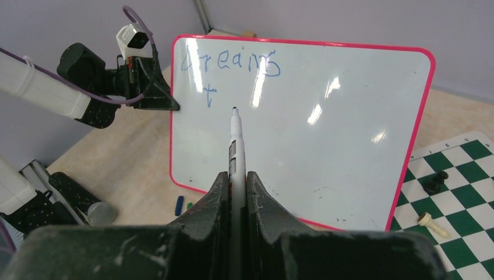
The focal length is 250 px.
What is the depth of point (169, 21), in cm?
86.5
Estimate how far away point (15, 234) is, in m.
0.574
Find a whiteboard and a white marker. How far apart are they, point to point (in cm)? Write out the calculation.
Whiteboard: at (328, 97), depth ≈ 38.4 cm
White marker: at (237, 148), depth ≈ 15.2 cm
Offset in the image plane ≈ 14.8 cm
Depth offset = 38.4 − 15.2 = 23.2 cm
Straight-line distance = √(offset in the image plane² + depth offset²) = √(14.8² + 23.2²) = 27.5 cm
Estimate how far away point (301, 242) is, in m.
0.032
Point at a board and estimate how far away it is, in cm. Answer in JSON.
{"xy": [460, 207], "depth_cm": 41.9}
